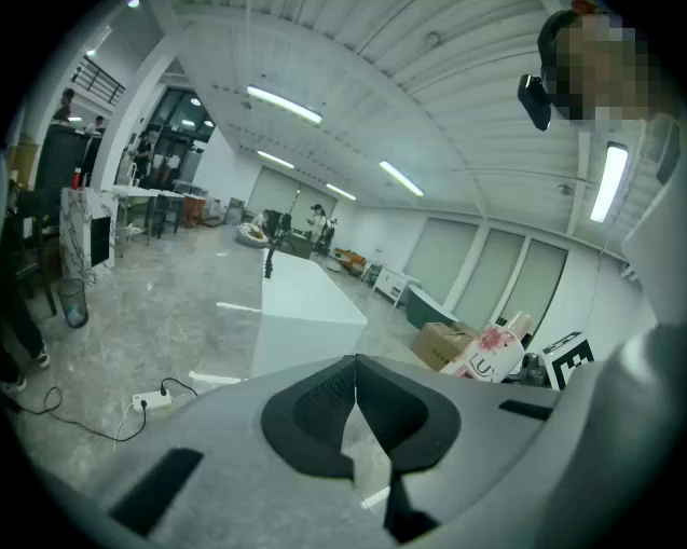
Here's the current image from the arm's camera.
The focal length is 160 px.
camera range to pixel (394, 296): 3.98 meters.
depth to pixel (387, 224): 5.51 meters.
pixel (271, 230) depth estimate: 5.18 meters.
